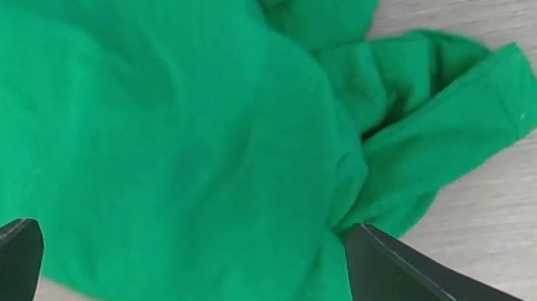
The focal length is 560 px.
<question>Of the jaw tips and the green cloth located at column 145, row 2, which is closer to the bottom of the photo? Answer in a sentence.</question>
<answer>The jaw tips are nearer the bottom of the photo than the green cloth located at column 145, row 2.</answer>
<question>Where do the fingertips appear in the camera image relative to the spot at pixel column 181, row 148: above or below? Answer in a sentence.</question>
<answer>In the camera image, the fingertips are below the spot at pixel column 181, row 148.</answer>
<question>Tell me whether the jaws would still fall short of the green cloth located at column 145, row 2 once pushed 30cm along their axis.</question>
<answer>No</answer>
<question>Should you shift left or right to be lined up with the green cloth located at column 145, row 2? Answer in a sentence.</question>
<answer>In the photo, the green cloth located at column 145, row 2 is found to the left of the gripper.</answer>
